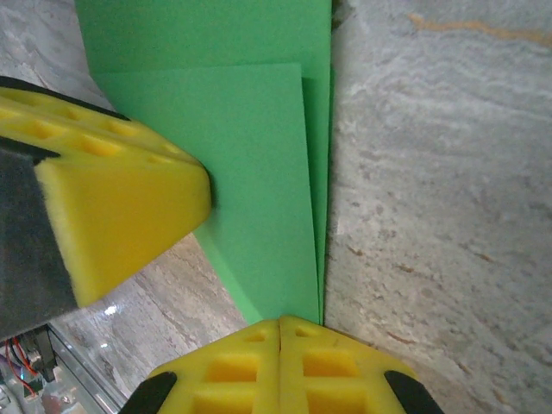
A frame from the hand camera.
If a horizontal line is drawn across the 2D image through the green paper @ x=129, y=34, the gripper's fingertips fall below it.
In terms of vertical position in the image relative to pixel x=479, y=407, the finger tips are further up.
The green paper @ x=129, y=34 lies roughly 0.099 m from the fingertips.
